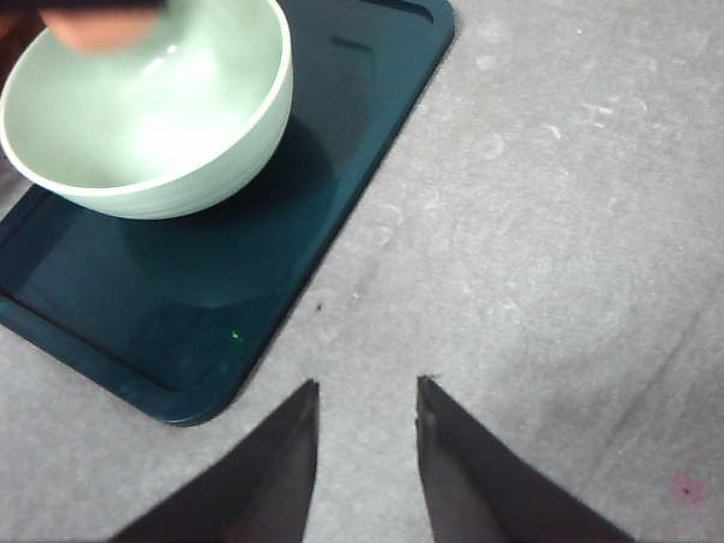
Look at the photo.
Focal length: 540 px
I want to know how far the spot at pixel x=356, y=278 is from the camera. Depth: 25.0 cm.
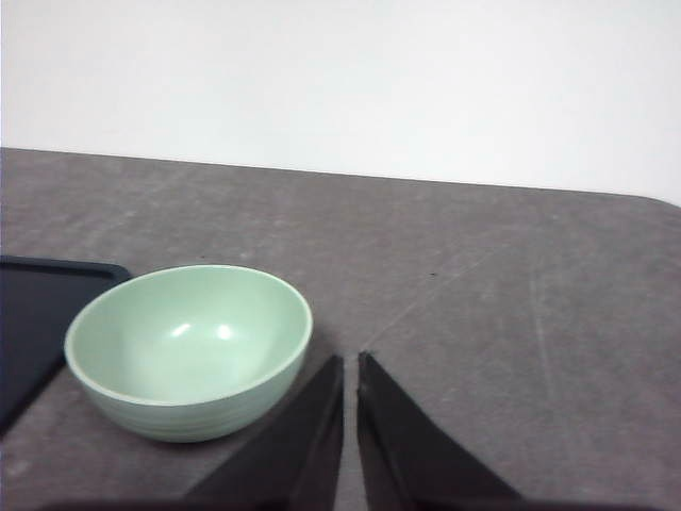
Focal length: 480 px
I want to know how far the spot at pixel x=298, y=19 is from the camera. Depth: 63.5 cm.
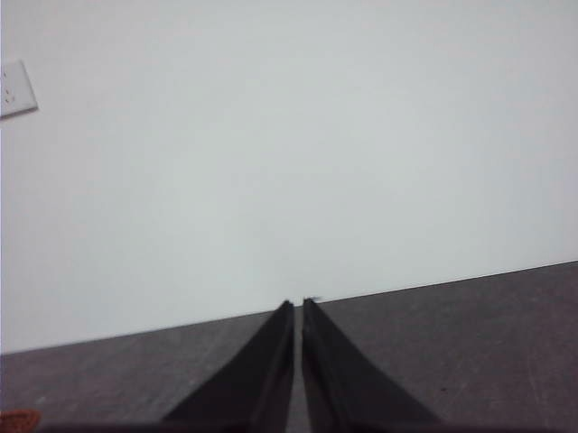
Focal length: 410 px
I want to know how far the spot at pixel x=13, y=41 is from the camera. Depth: 72.9 cm.
